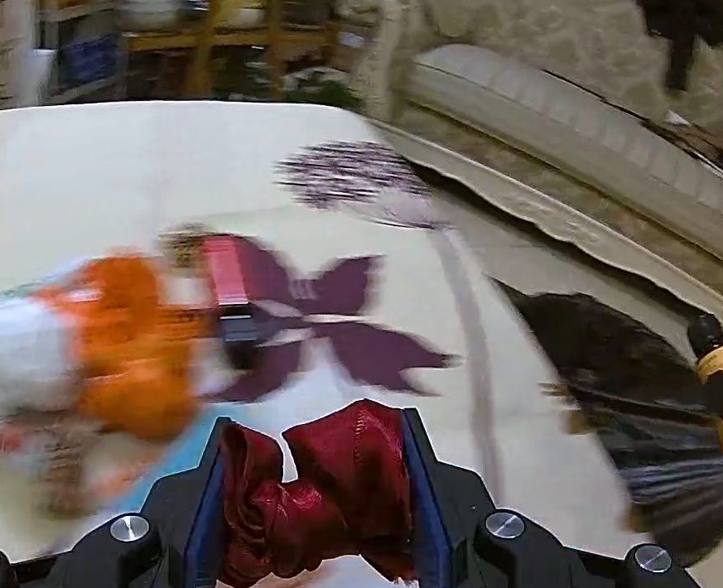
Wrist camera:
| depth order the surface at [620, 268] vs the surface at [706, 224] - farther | the surface at [620, 268] |
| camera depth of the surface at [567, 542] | 0.18 metres |
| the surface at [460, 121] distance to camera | 1.51 metres |
